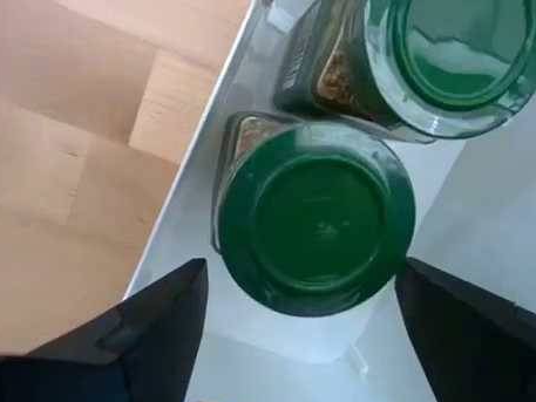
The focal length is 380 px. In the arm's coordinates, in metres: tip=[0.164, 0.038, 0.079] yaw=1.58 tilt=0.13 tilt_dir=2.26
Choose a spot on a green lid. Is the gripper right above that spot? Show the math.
Green lid: at (317, 220)
Going straight down, the gripper lands at: (309, 272)
Error right in the picture ~ -0.002 m
Error up in the picture ~ 0.021 m
Picture right, in the arm's axes = (cos(yaw), sin(yaw)) = (cos(1.58), sin(1.58)) = (-0.009, 1.000)
Picture up, in the arm's axes = (-sin(yaw), cos(yaw)) = (-1.000, -0.009)
Move = error right * picture right + error up * picture up = -0.002 * (-0.009, 1.000) + 0.021 * (-1.000, -0.009) = (-0.021, -0.002) m
New position = tip + move = (0.164, 0.038) + (-0.021, -0.002) = (0.143, 0.036) m
Distance to move = sqrt((-0.021)**2 + (-0.002)**2) = 0.021 m
Lined up (within 0.02 m)? 0.021 >= 0.02, so no
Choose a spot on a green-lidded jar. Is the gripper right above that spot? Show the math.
Green-lidded jar: at (427, 68)
Going straight down, the gripper lands at: (309, 272)
Error right in the picture ~ 0.020 m
Error up in the picture ~ 0.054 m
Picture right, in the arm's axes = (cos(yaw), sin(yaw)) = (cos(1.58), sin(1.58)) = (-0.009, 1.000)
Picture up, in the arm's axes = (-sin(yaw), cos(yaw)) = (-1.000, -0.009)
Move = error right * picture right + error up * picture up = 0.020 * (-0.009, 1.000) + 0.054 * (-1.000, -0.009) = (-0.054, 0.020) m
New position = tip + move = (0.164, 0.038) + (-0.054, 0.020) = (0.110, 0.058) m
Distance to move = sqrt((-0.054)**2 + 0.020**2) = 0.058 m
Lined up (within 0.02 m)? 0.058 >= 0.02, so no
